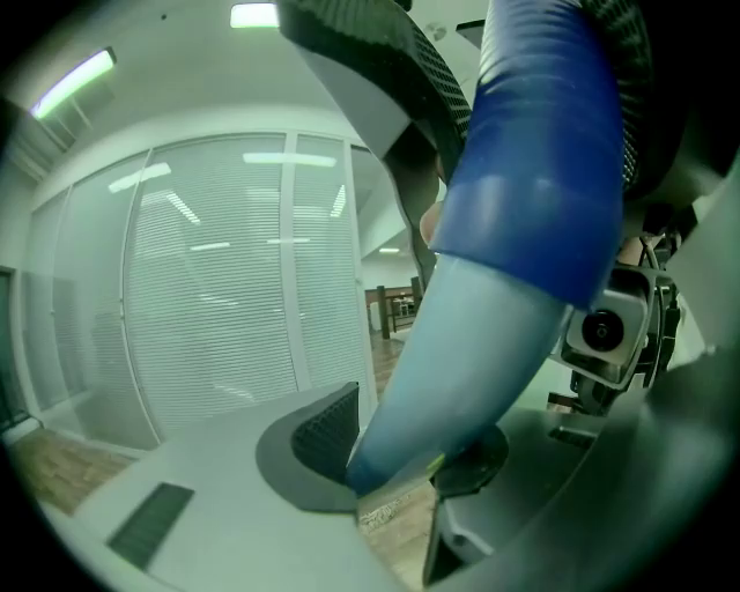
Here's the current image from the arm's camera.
How far back from the lens is the spot at pixel (278, 276), in m? Number only.
Answer:
1.019
From the camera, how far is the spot at pixel (244, 249), in m? Number only.
Answer:
0.928
From this vantage point, how far off is the spot at pixel (286, 261), in m? Number only.
Answer:
1.030
what is distance of the spot at pixel (318, 215) to the camera
[m] Number only.
Answer:
1.129
At what distance from the camera does the spot at pixel (309, 252) appear, in m? Number only.
Answer:
1.098
Compute the depth of the spot at pixel (295, 153) in camera coordinates. [m] Number only.
Answer:
1.048
At what distance from the camera does the spot at pixel (261, 244) appear, in m? Number only.
Answer:
0.976
